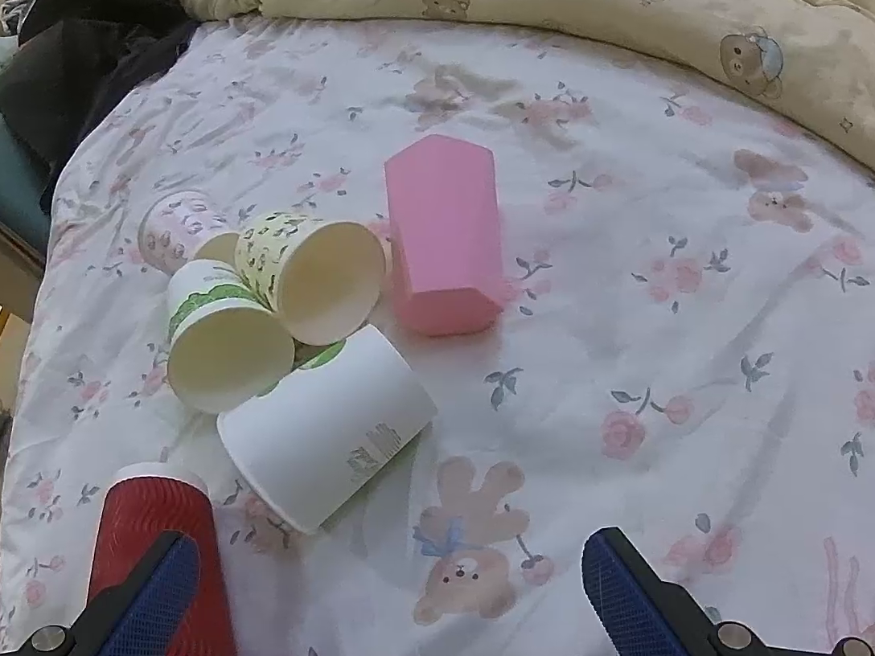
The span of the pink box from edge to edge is 5.4 centimeters.
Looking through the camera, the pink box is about 23.2 centimeters away.
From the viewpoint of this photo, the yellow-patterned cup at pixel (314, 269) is 24.6 centimeters away.
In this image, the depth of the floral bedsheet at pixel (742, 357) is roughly 18.9 centimeters.
